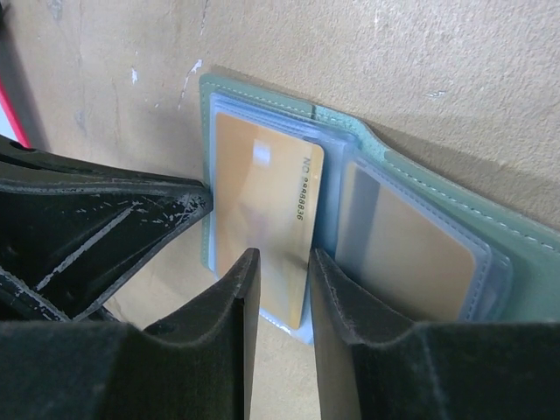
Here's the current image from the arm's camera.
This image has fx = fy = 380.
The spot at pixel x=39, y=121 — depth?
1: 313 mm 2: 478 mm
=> 1
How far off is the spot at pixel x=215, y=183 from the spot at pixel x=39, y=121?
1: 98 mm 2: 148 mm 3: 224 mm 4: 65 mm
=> 3
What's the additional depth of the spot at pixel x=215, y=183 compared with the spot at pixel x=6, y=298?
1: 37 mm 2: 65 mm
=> 1
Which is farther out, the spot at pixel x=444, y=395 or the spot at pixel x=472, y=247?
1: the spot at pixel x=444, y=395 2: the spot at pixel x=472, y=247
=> 2
